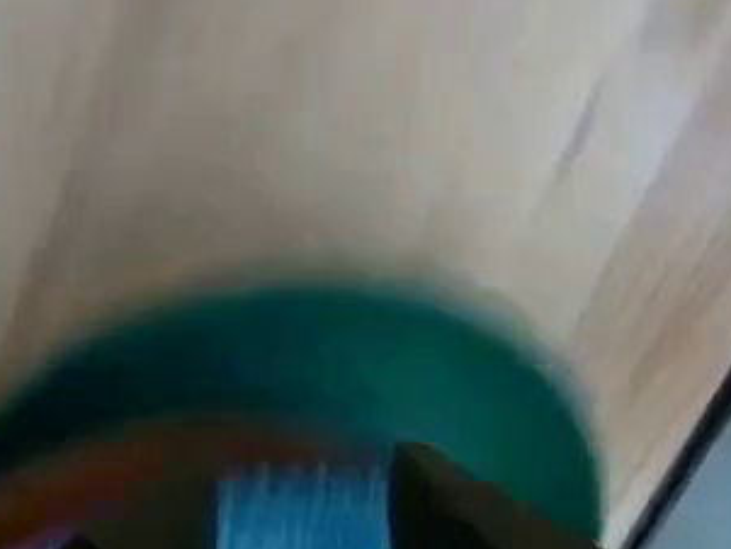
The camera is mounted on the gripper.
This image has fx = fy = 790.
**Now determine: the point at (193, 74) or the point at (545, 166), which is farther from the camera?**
point at (545, 166)

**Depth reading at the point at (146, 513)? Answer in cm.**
7.7

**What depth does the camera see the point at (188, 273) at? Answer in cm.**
26.1

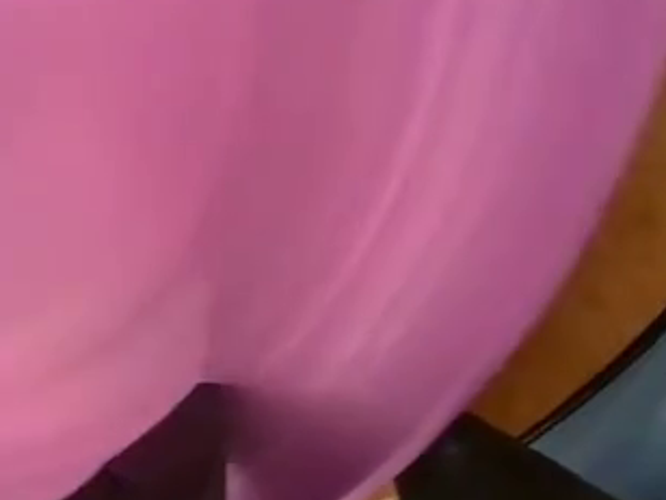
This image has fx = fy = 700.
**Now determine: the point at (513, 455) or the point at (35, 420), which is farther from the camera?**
point at (35, 420)

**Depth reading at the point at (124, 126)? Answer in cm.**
11.5

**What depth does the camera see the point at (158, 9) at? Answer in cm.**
11.0

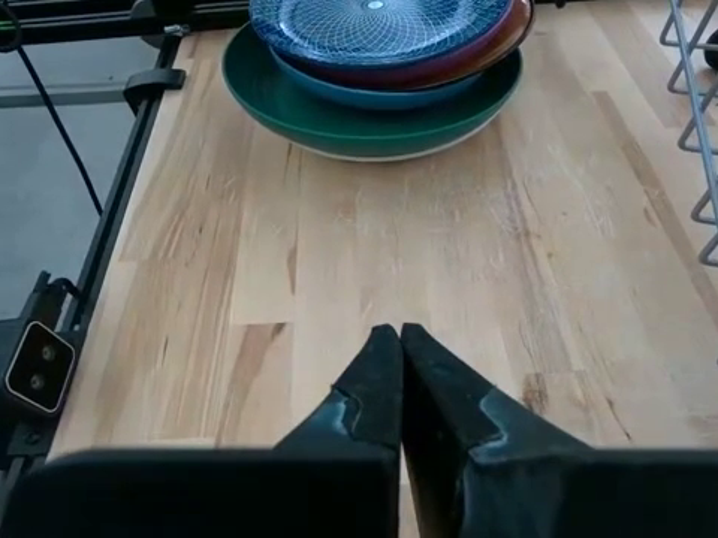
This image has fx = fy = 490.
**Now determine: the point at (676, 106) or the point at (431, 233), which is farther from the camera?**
point at (676, 106)

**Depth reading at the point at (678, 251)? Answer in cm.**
33.4

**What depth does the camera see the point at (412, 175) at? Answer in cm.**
39.2

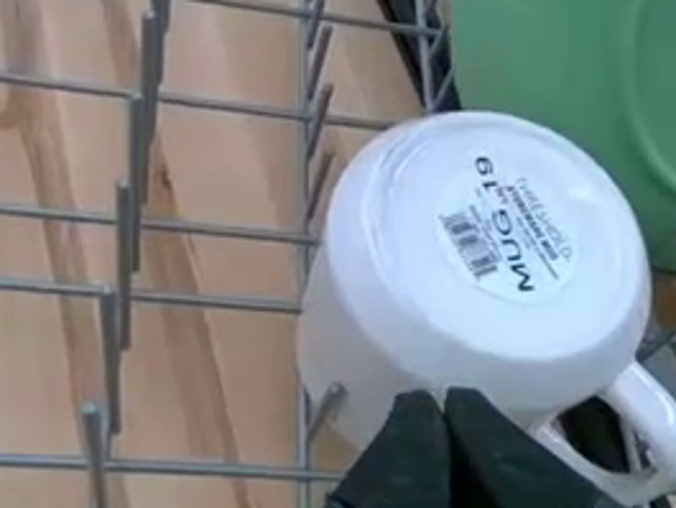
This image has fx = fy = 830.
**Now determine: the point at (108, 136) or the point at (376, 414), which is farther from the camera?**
point at (108, 136)

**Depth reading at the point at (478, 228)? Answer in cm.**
24.9

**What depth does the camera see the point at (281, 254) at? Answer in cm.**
38.1

